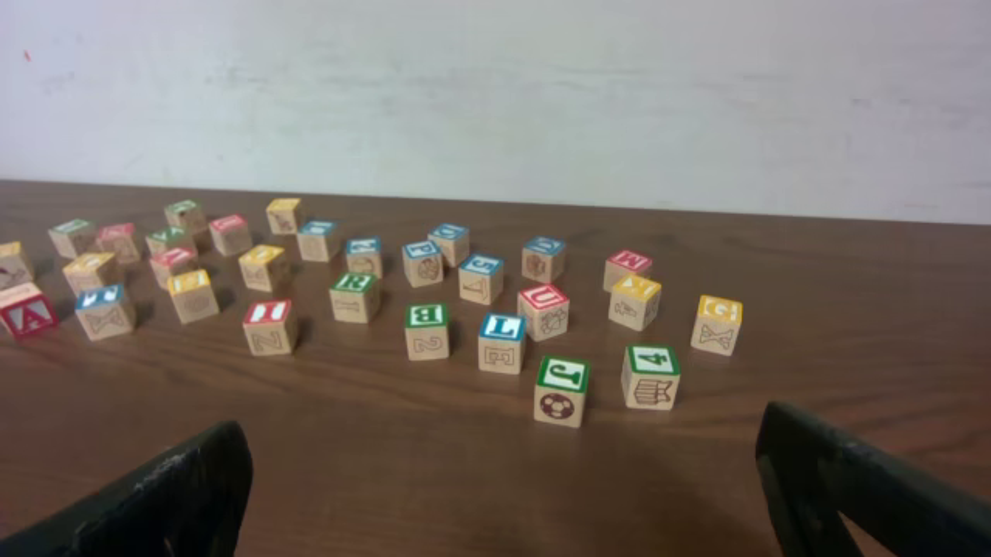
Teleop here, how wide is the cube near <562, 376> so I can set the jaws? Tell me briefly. Close to 3.0 centimeters.
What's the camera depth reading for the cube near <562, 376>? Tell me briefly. 31.3 centimeters from the camera.
